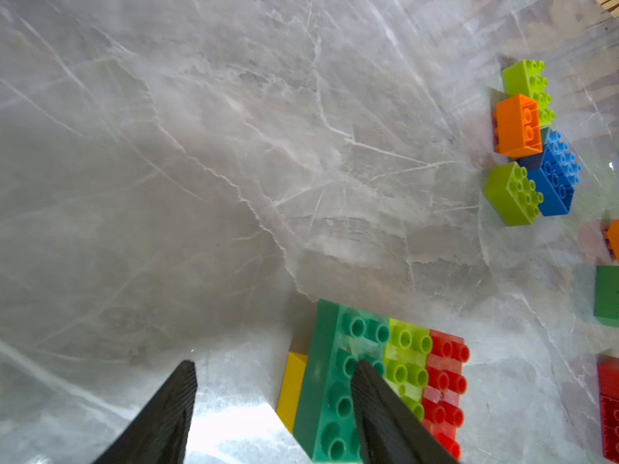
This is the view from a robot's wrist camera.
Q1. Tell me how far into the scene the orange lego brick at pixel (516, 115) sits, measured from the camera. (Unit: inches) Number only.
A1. 9.6

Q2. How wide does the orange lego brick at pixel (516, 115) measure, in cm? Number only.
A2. 4.2

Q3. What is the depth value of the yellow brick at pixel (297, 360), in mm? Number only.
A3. 141

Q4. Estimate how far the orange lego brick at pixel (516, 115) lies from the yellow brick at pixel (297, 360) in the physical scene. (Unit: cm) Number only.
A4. 29.0

